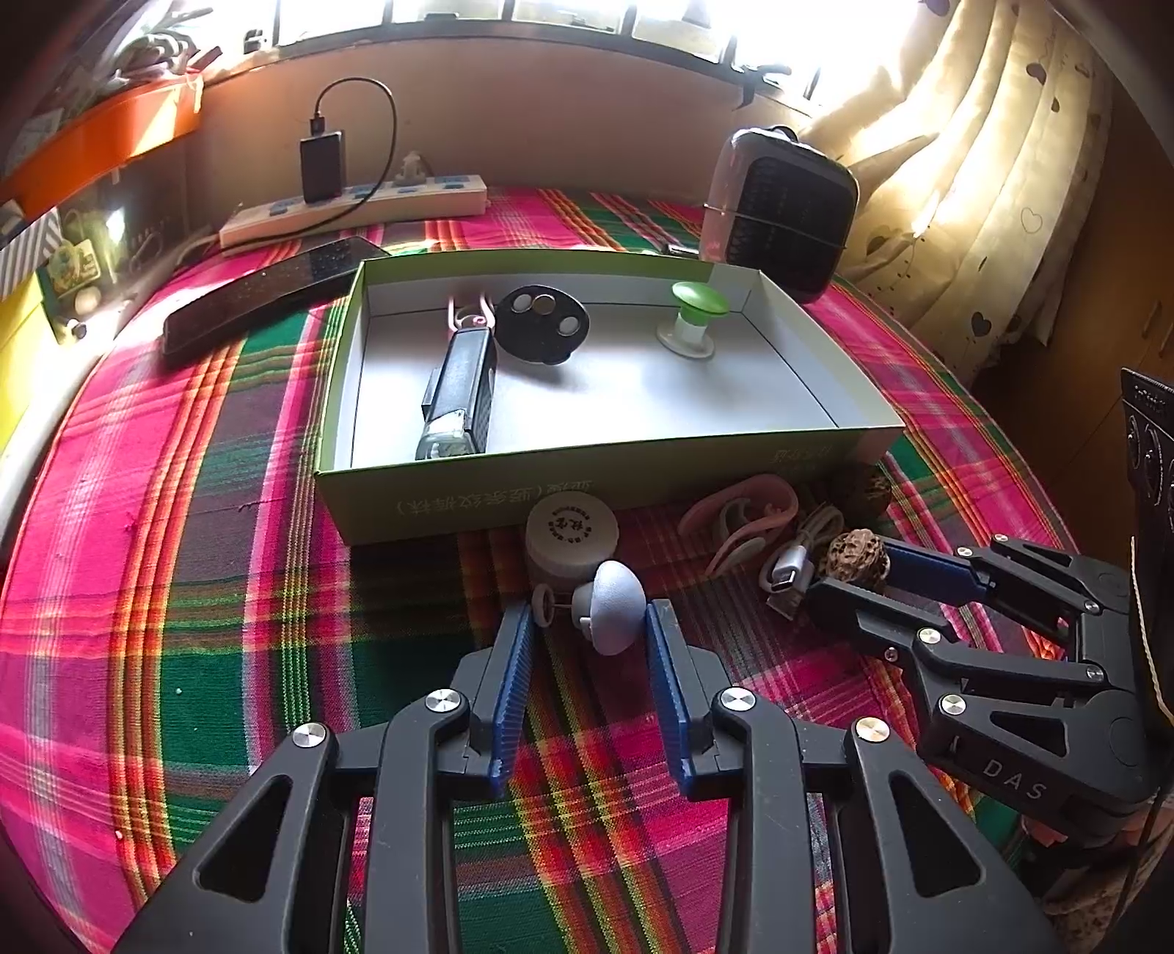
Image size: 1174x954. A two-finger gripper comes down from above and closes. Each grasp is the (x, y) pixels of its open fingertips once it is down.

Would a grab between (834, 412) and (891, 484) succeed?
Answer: No

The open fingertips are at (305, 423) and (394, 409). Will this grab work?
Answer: Yes

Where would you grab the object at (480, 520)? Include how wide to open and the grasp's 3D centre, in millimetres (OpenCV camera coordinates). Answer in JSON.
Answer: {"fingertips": [[290, 440], [409, 420]], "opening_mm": 48, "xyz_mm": [-88, -25, 149]}

